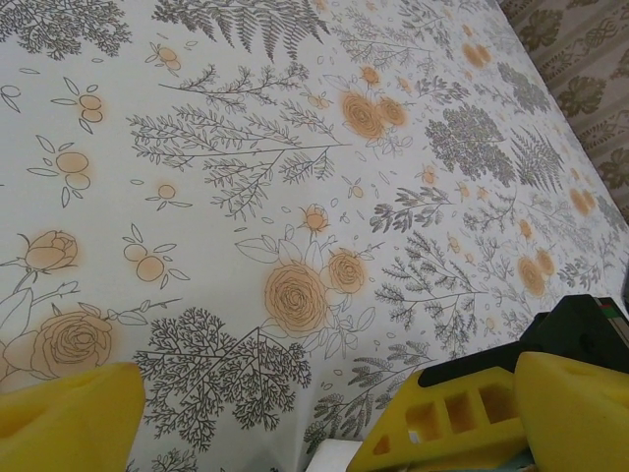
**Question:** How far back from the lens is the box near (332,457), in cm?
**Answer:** 17.7 cm

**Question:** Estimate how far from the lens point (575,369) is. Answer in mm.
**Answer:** 81 mm

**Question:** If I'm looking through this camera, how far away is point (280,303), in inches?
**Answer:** 8.1 in

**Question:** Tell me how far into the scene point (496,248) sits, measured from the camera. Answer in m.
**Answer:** 0.347 m

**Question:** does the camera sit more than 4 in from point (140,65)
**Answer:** yes

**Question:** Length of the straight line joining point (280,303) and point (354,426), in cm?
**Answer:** 7.6 cm

